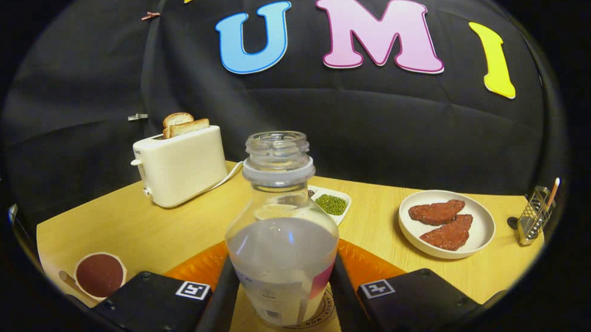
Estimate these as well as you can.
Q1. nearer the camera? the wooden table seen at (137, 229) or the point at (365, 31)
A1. The wooden table seen at (137, 229) is closer to the camera.

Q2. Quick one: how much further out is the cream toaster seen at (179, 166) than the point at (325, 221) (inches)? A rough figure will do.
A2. Estimated 10 inches.

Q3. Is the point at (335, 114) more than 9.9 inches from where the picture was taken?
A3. yes

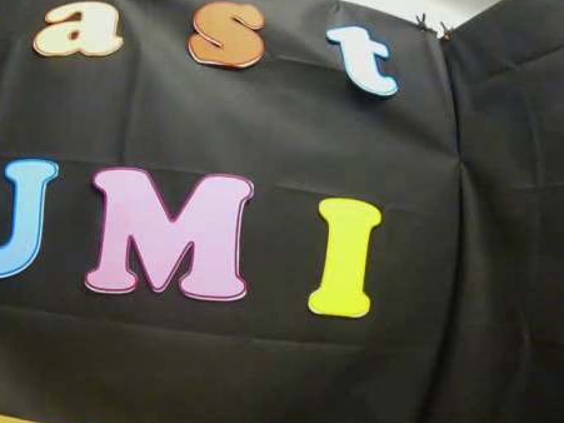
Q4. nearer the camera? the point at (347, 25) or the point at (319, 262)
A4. The point at (319, 262) is closer to the camera.

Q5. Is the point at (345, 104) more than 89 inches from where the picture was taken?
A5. no

